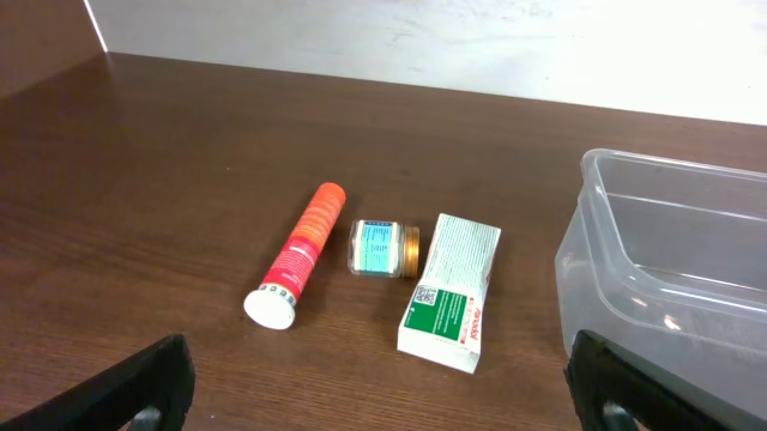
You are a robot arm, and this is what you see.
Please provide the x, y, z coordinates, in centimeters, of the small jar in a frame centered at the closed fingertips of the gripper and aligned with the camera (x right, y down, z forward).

(-0.1, -1.6, 18.8)

